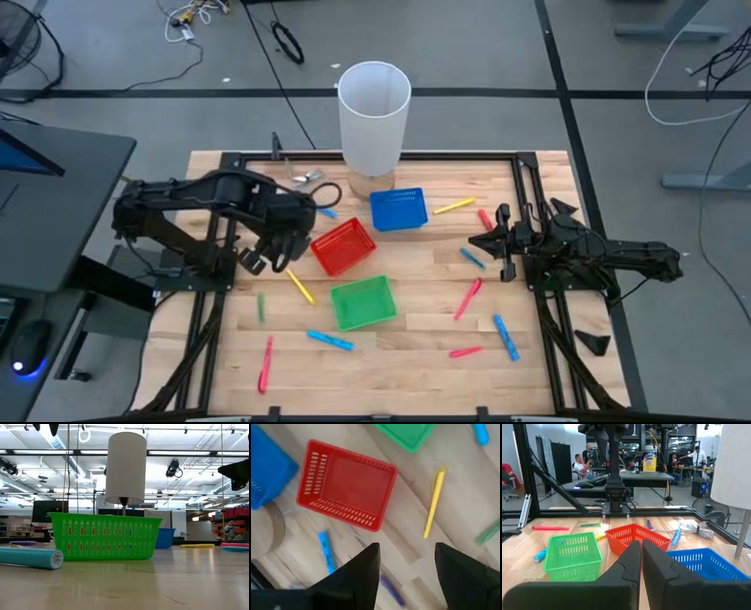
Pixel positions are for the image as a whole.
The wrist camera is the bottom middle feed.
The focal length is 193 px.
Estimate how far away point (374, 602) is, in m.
0.088
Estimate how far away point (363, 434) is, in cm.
34.8
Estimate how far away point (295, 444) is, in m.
0.368
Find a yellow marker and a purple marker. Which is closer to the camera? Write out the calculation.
Yellow marker: at (434, 502), depth ≈ 34.9 cm
Purple marker: at (391, 589), depth ≈ 39.8 cm
Compare the depths: 34.9 < 39.8
Answer: yellow marker
